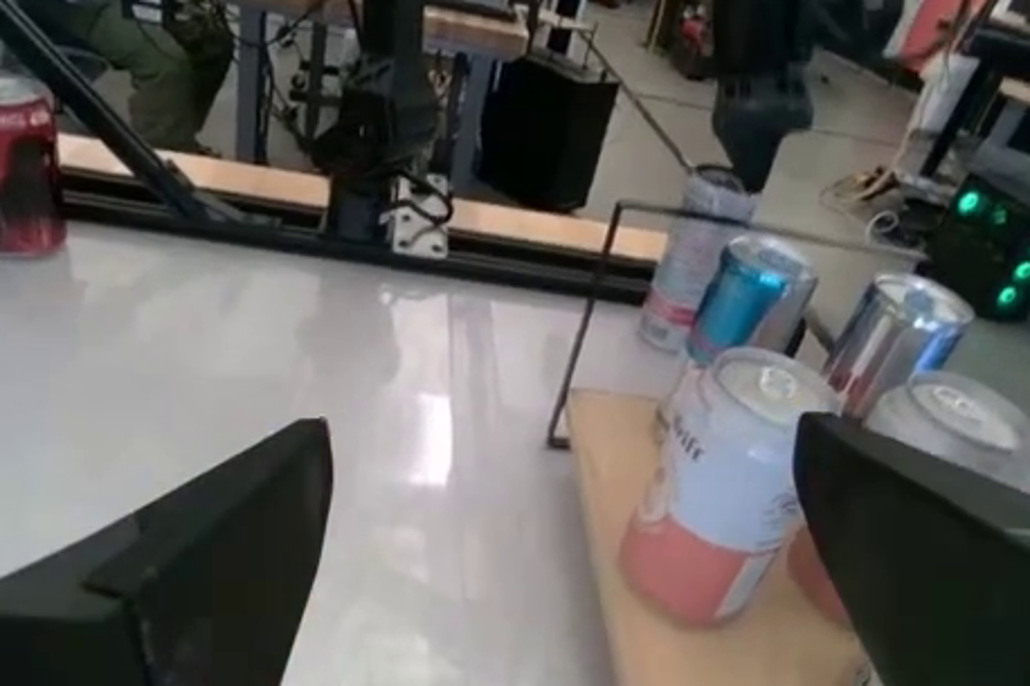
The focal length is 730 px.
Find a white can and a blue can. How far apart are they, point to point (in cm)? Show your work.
White can: at (716, 199), depth ≈ 55.1 cm
Blue can: at (761, 289), depth ≈ 37.9 cm
Offset across the image ≈ 8.4 cm
Depth offset = 55.1 − 37.9 = 17.2 cm
Straight-line distance = √(offset across the image² + depth offset²) = √(8.4² + 17.2²) = 19.1 cm
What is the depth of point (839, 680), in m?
0.33
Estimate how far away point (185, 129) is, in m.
2.52
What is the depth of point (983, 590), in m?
0.07
